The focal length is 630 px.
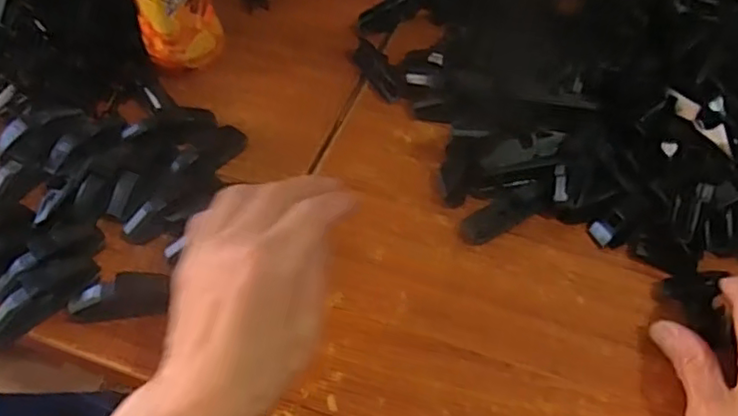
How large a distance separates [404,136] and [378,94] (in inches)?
1.98

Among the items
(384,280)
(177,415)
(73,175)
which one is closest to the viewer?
(177,415)

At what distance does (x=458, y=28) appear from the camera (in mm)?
530

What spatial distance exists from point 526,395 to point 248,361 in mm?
168

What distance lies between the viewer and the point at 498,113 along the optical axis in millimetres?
472

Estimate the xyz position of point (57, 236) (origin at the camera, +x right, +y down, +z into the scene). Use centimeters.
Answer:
(-21.2, 1.9, 42.6)

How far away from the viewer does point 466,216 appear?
17.48 inches

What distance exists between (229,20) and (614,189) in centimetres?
38.1

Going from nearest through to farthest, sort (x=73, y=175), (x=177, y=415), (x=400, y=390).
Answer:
(x=177, y=415) → (x=400, y=390) → (x=73, y=175)

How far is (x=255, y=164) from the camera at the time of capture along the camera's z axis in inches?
18.98

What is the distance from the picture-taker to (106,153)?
0.470m

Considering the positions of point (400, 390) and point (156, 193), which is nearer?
point (400, 390)

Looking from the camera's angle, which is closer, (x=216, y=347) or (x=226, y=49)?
(x=216, y=347)

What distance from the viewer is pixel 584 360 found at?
379 mm

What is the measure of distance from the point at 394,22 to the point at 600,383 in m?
0.365

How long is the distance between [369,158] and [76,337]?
9.34 inches

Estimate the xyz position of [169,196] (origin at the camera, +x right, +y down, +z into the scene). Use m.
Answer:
(-0.142, -0.008, 0.444)

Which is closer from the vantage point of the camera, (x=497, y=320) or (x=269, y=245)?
(x=269, y=245)

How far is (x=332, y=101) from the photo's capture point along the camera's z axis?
0.523 meters

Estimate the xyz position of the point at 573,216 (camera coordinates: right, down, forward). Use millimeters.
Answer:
(141, 6, 431)

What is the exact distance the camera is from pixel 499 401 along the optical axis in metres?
0.363

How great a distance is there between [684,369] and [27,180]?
457 mm

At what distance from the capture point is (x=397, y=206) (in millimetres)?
452
